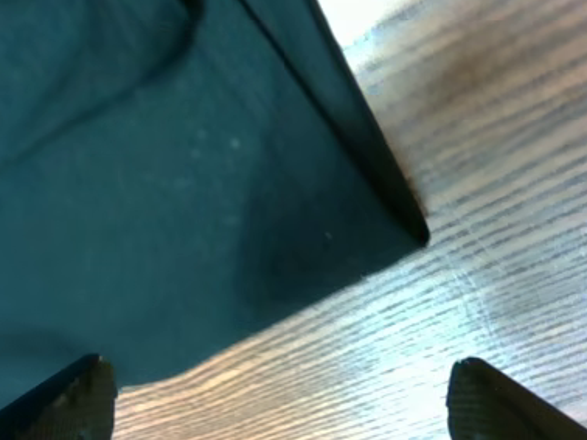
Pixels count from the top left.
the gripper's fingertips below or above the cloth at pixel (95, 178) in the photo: below
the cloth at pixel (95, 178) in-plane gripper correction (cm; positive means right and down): (-6.5, -0.4)
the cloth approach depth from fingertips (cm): 9.2
